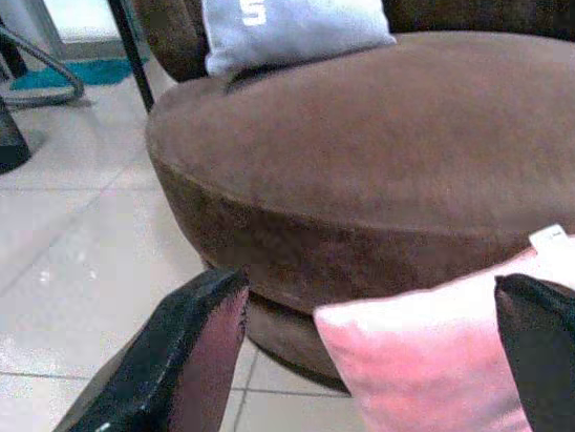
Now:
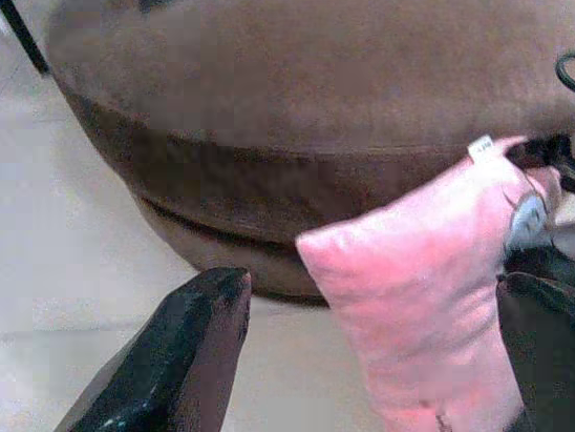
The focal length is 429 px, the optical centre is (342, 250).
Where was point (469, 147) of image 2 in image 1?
[531, 235]
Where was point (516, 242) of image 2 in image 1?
out of view
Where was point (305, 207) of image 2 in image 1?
[347, 283]
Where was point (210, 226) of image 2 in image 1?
[256, 295]
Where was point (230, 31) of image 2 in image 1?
[293, 109]
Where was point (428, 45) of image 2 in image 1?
[488, 126]
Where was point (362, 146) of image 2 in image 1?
[406, 223]
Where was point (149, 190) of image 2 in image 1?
[206, 253]
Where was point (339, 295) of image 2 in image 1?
[357, 382]
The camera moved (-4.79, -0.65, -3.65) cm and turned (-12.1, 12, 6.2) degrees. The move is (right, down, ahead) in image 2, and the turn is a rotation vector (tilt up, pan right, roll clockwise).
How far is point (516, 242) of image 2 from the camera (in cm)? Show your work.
Match in image 1: out of view, so can't triangulate
Depth by eye ≈ 39.4 cm
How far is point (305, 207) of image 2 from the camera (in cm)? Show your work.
Match in image 1: (347, 283)
Lens distortion: small
Without the rotation = (347, 283) rotated by (12.1, -12, -6.2) degrees = (254, 196)
Shift in x = 254 - 305 = -51 px
Pixels from centre = 254 - 342 = -88 px
Depth = (focal length × move right - pixels from centre × move ahead) / shift = (429 × (-4.79) - (-88) × (-3.65)) / (-51) = (-2054.91 - 321.2) / (-51) = -2376.11 / (-51) = 46.6 cm
